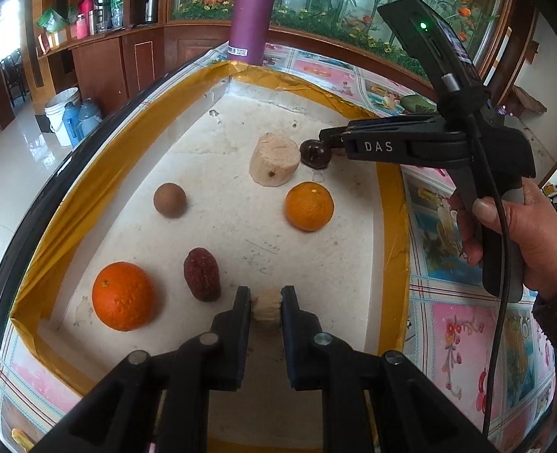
how far behind the red date @ (202, 274), depth-wise, is the dark fruit @ (316, 153)?

7.4 cm

Find the distance between point (260, 34) and the camera.

28.3 cm

Looking at this photo, what's the depth of the brown round fruit @ (169, 201)?

13.0 cm

Is the mandarin @ (309, 206) more remote from the camera than point (112, 99)?

Nope

What depth would a depth sensor at the camera report for the yellow-rimmed white tray @ (391, 206)?

15.9 cm

Let me know the depth of the tall tan chunk @ (275, 159).

15.8 cm

